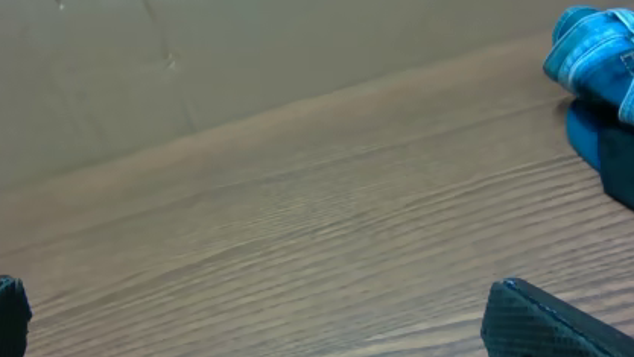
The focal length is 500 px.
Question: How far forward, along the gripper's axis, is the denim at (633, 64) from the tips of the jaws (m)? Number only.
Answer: 0.247

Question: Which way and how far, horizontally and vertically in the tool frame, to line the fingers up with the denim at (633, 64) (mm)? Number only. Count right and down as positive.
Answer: 253, 29

